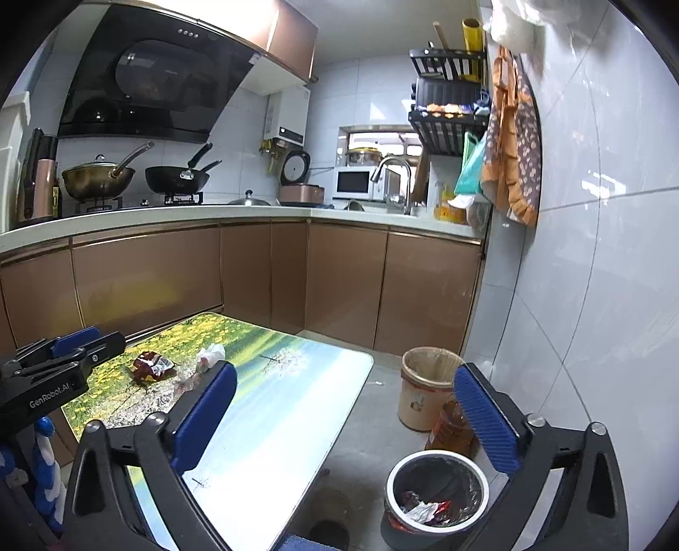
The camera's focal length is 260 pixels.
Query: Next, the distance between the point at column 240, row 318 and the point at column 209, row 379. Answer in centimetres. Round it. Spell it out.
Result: One hundred seven centimetres.
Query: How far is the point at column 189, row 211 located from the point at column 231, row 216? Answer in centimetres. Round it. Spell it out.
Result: Nineteen centimetres.
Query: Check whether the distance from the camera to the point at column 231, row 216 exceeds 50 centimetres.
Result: Yes.
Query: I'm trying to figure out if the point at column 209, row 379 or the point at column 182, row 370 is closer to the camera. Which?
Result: The point at column 209, row 379.
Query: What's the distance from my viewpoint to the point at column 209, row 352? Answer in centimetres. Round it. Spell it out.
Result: Forty-nine centimetres.
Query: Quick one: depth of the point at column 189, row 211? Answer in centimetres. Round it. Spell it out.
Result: Seventy-three centimetres.
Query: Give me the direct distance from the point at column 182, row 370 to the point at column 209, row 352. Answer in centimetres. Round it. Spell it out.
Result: Nine centimetres.
